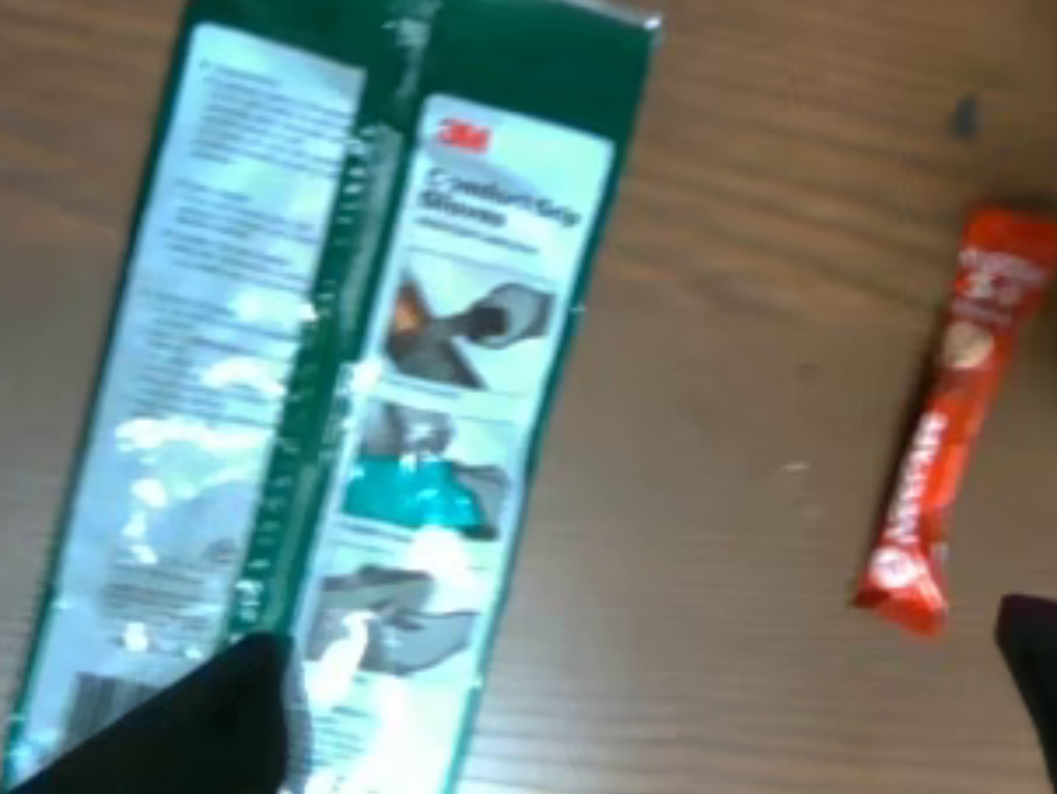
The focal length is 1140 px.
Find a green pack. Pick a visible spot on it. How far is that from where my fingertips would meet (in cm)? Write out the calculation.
Where the fingertips would meet: at (672, 697), depth ≈ 9.5 cm
Green pack: at (407, 85), depth ≈ 34.7 cm
Forward = object depth − fingertip depth = 34.7 − 9.5 = 25.2 cm
Right of the fingertips ≈ -8.3 cm
Down from the fingertips ≈ -9.8 cm
Distance = √(forward² + right² + down²) = √(25.2² + (-8.3)² + (-9.8)²) = 28.3 cm
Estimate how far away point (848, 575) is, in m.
0.416
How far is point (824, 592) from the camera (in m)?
0.414
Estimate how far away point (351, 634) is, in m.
0.356
